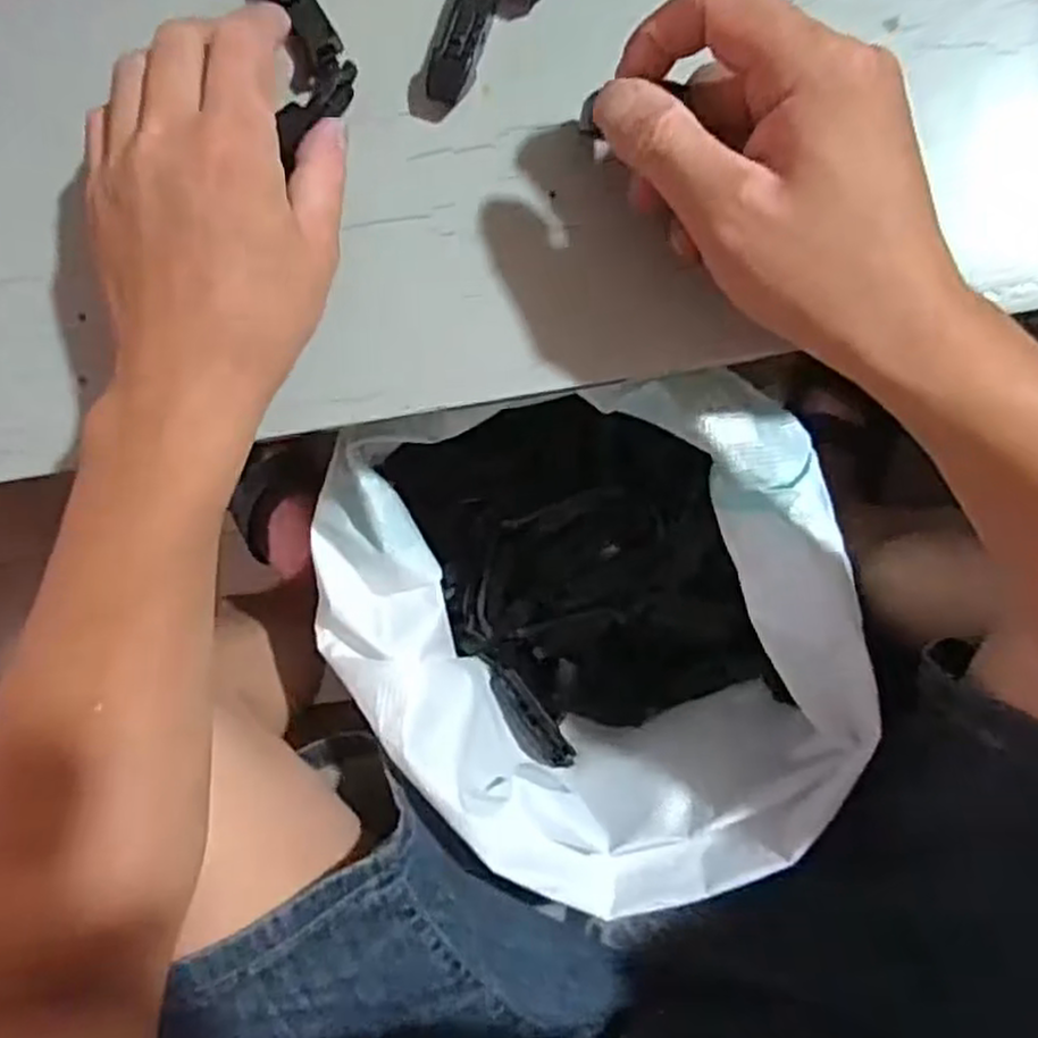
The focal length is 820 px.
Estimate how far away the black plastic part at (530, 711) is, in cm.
51.0
